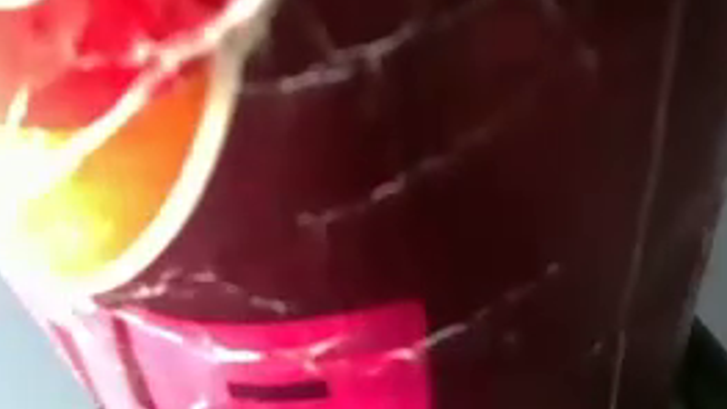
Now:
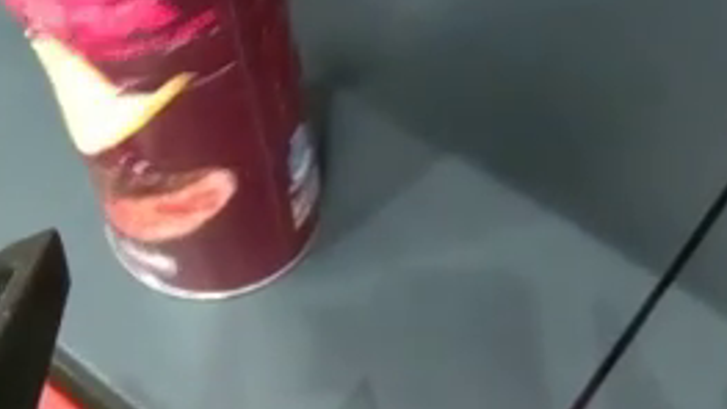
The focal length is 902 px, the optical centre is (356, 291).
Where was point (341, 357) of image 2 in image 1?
out of view
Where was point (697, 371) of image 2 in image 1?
out of view
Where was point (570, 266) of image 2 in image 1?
out of view
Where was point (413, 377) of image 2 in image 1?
out of view
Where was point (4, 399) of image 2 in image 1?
on the gripper
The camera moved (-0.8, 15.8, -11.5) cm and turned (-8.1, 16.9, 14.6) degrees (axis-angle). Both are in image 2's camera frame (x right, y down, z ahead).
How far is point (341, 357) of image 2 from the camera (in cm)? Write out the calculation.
Match in image 1: out of view, so can't triangulate
Estimated depth ≈ 27.5 cm
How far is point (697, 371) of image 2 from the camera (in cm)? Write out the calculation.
Match in image 1: out of view, so can't triangulate
Estimated depth ≈ 26.8 cm
